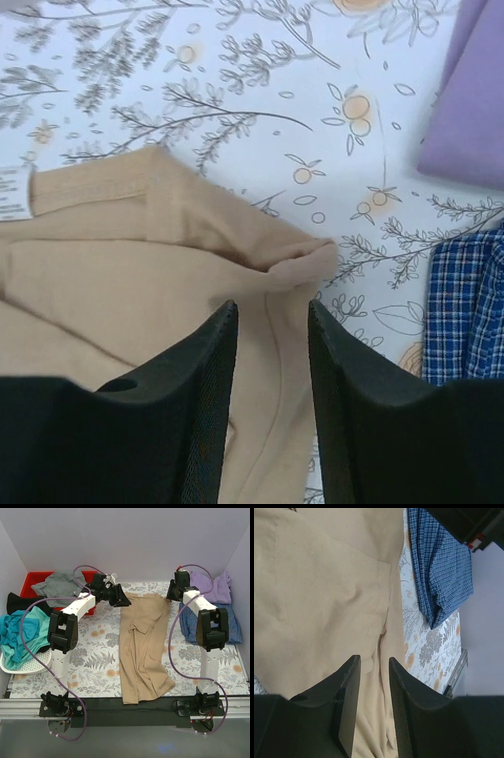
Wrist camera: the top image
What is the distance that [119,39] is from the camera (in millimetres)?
229

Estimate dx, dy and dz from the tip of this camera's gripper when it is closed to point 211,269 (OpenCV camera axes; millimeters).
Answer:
(-28, -12, 63)

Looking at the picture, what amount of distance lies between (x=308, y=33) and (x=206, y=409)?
19.0 cm

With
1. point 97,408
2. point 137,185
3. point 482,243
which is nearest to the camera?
point 97,408

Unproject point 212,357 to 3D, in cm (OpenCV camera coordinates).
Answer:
(-0.9, 2.4, 9.3)

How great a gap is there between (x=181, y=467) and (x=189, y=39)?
0.214 metres

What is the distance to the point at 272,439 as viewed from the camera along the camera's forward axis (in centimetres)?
20.7

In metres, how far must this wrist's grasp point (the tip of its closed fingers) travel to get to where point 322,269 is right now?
0.053

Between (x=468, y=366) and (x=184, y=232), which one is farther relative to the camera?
(x=184, y=232)

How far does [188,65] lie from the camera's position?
220 mm

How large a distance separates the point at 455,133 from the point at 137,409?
6.79 inches

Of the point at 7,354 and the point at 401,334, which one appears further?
the point at 7,354

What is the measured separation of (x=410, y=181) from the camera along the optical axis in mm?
196

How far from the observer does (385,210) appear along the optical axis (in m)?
0.200

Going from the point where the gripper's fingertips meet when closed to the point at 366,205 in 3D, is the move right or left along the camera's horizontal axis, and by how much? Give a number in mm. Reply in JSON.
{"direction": "right", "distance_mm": 50}

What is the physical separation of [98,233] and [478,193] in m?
0.199

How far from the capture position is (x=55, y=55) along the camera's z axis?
0.238m

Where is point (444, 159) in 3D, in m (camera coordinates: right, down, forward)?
(0.083, -0.040, 0.172)

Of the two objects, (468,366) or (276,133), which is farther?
(276,133)

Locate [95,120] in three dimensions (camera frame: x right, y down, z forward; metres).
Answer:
(-0.086, -0.073, 0.234)

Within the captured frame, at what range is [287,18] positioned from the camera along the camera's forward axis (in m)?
0.207

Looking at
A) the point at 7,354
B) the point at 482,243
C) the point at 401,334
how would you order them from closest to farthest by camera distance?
the point at 482,243 < the point at 401,334 < the point at 7,354

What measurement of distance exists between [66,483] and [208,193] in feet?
0.569

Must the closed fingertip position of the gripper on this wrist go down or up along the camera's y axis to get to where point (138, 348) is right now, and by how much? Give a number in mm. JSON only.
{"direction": "down", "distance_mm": 33}

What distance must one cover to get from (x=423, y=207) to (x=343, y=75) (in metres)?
0.076

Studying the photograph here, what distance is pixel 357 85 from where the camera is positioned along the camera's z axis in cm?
20.0

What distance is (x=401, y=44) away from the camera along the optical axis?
0.194m
